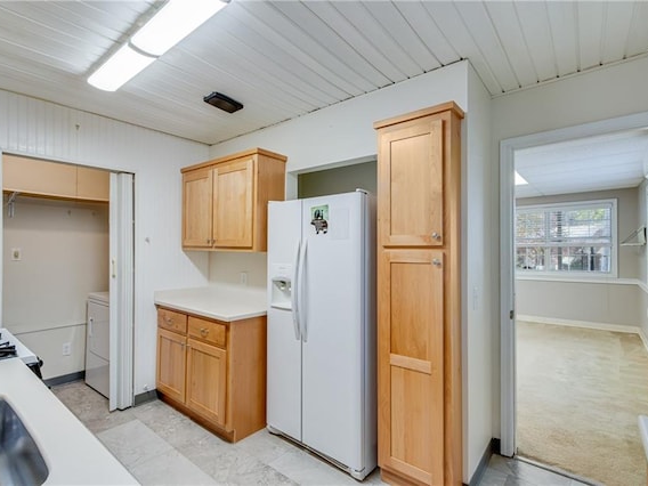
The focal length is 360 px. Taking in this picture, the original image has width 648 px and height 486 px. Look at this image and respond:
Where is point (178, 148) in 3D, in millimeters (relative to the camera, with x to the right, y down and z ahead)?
(-1416, -915, 3456)

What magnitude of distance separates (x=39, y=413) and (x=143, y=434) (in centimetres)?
183

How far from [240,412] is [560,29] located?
2971mm

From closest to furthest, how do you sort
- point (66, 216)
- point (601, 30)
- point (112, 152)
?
point (601, 30) < point (112, 152) < point (66, 216)

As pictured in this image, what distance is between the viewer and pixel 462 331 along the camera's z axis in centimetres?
199

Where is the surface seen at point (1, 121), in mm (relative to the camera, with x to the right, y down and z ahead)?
(-2206, -831, 2411)

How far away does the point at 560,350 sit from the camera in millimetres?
4949

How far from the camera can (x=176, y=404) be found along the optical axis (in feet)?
9.92

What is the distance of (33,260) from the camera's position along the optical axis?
3.42 meters

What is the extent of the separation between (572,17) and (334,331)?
2017mm

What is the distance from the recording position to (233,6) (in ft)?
5.23

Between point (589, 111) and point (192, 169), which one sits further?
point (192, 169)

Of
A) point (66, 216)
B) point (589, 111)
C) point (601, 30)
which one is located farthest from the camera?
point (66, 216)

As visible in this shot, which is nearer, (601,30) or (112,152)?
(601,30)

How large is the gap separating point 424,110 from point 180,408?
2930 millimetres

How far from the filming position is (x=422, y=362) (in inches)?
77.4

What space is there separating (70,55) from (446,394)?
276 cm

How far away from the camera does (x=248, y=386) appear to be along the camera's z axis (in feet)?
8.59

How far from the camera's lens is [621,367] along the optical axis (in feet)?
13.8

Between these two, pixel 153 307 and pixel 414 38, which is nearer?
pixel 414 38

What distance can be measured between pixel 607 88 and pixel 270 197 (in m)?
2.29

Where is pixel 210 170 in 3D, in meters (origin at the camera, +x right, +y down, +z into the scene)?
(-1.01, -0.64, 3.16)

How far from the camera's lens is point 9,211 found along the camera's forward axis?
327cm
